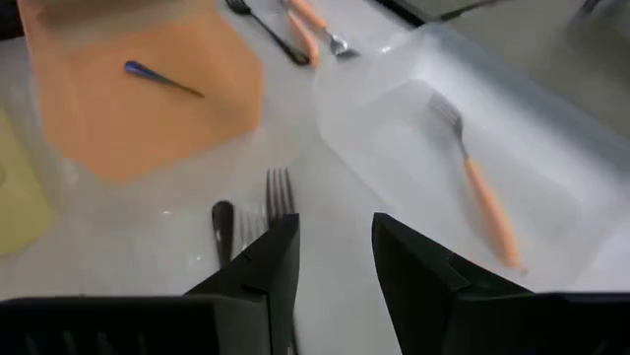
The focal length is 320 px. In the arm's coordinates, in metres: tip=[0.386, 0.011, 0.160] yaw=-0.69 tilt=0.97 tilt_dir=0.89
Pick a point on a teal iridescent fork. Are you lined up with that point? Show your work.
Teal iridescent fork: pixel (134, 68)
Spot straight below the gripper: (327, 323)
Offset right in the image ≈ -0.231 m
Offset up in the image ≈ 0.281 m
Image right, in the arm's axes = (cos(yaw), sin(yaw)) = (cos(-0.69), sin(-0.69)) = (0.771, -0.637)
Image up, in the arm's axes = (-sin(yaw), cos(yaw)) = (0.637, 0.771)
Move = offset right · image right + offset up · image up = -0.231 · (0.771, -0.637) + 0.281 · (0.637, 0.771) = (0.001, 0.364) m
New position = tip + move = (0.386, 0.011) + (0.001, 0.364) = (0.387, 0.375) m
Distance to move = √(0.001² + 0.364²) = 0.364 m
Lined up (within 0.02 m)? 0.364 ≥ 0.02, so no
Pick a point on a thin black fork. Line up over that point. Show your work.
Thin black fork: pixel (279, 190)
Spot straight below the gripper: (327, 323)
Offset right in the image ≈ -0.044 m
Offset up in the image ≈ 0.114 m
Image right, in the arm's axes = (cos(yaw), sin(yaw)) = (cos(-0.69), sin(-0.69)) = (0.771, -0.637)
Image up, in the arm's axes = (-sin(yaw), cos(yaw)) = (0.637, 0.771)
Move = offset right · image right + offset up · image up = -0.044 · (0.771, -0.637) + 0.114 · (0.637, 0.771) = (0.039, 0.116) m
New position = tip + move = (0.386, 0.011) + (0.039, 0.116) = (0.425, 0.127) m
Distance to move = √(0.039² + 0.116²) = 0.122 m
Lined up before the move (within 0.02 m)? 0.122 ≥ 0.02, so no
